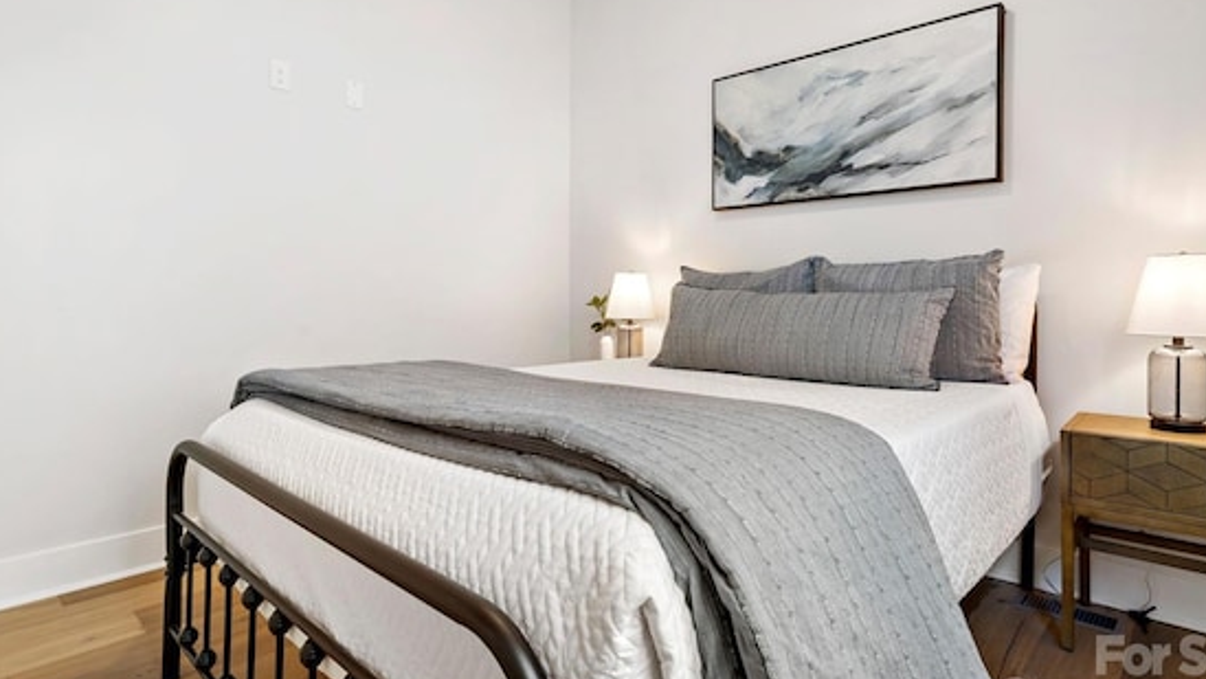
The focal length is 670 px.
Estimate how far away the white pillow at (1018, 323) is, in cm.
208.4
